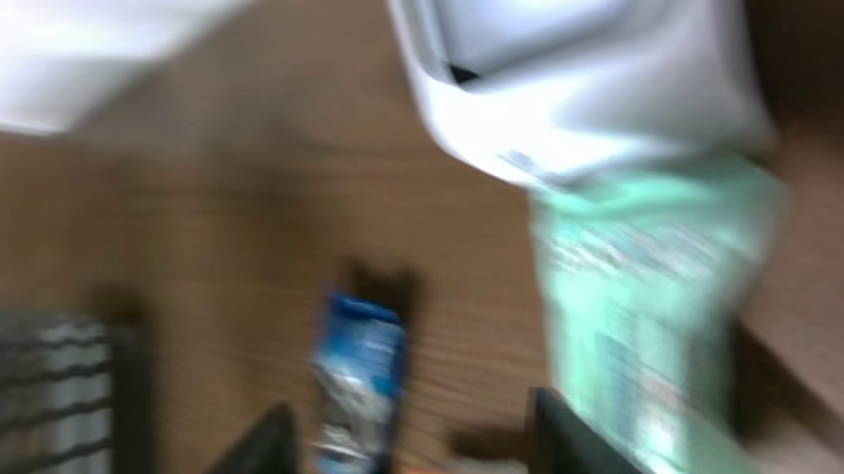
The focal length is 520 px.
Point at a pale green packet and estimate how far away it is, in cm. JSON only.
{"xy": [652, 238], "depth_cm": 15.7}
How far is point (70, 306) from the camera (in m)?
0.68
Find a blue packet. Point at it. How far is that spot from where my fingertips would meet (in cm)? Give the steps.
Where the fingertips would meet: pixel (398, 440), depth ~ 9.5 cm
Blue packet: pixel (360, 354), depth ~ 25.0 cm
Ahead = object depth - fingertip depth = 25.0 - 9.5 = 15.5 cm
Right of the fingertips ~ -1.9 cm
Down from the fingertips ~ 1.5 cm
Straight-line distance = sqrt(ahead**2 + right**2 + down**2) = sqrt(15.5**2 + (-1.9)**2 + 1.5**2) = 15.7 cm
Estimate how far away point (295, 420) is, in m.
0.33
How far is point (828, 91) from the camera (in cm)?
15.0
